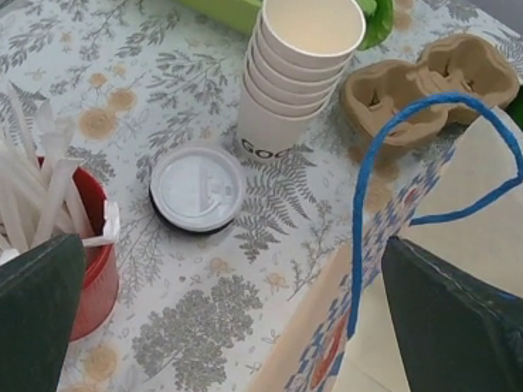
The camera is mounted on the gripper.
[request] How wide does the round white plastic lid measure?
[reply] approximately 9.4cm
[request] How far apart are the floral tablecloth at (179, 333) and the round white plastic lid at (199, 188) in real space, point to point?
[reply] approximately 14.0cm
